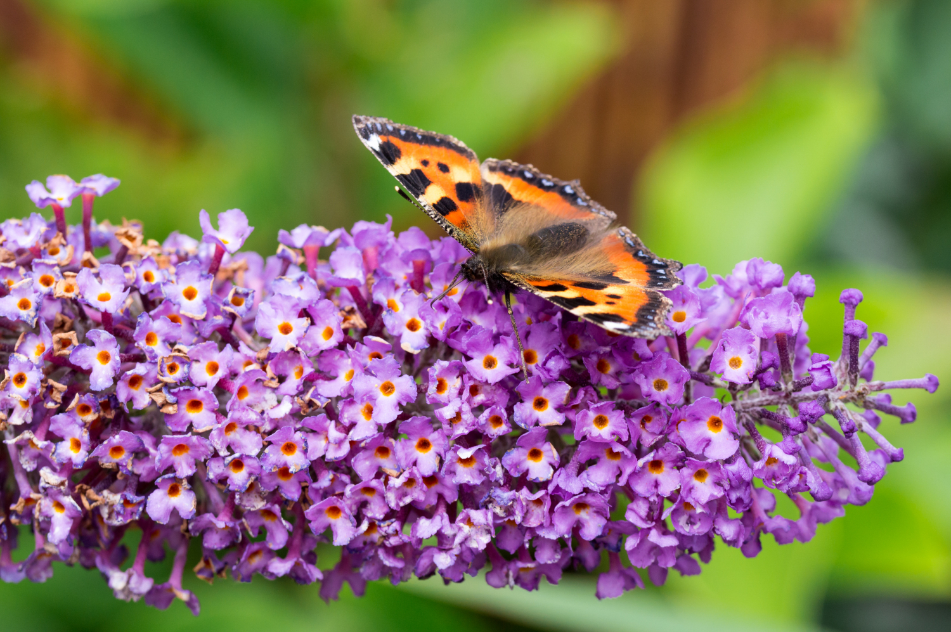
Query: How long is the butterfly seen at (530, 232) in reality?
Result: 5.0cm
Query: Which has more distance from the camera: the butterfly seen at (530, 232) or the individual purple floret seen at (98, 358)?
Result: the butterfly
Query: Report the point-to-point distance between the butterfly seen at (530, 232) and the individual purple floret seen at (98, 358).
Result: 5.9cm
